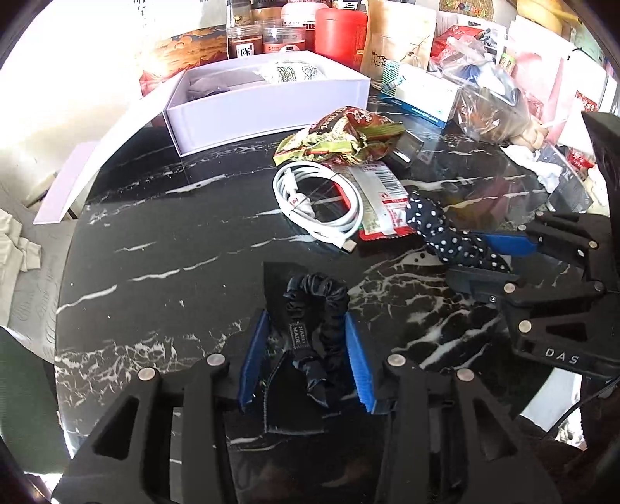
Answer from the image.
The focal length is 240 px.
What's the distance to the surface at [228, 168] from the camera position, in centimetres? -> I'd estimate 20.7 cm.
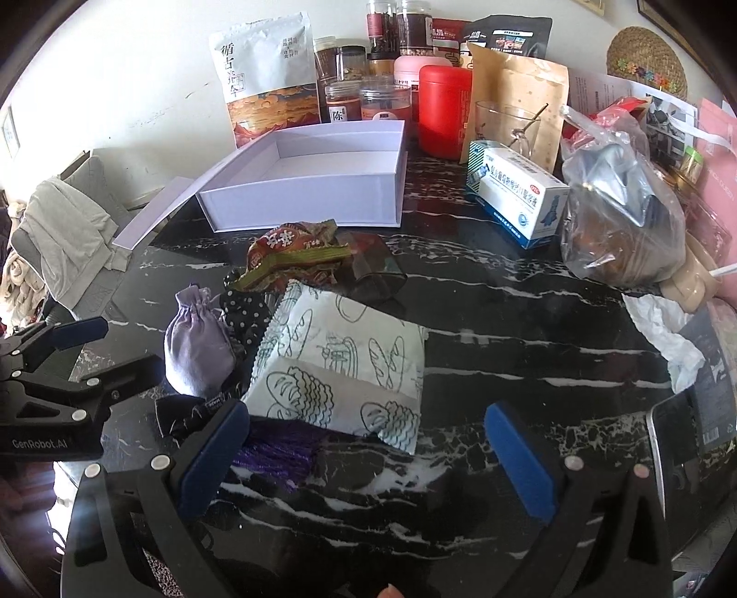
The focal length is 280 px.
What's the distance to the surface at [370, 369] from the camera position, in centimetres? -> I'd estimate 13.5 cm.
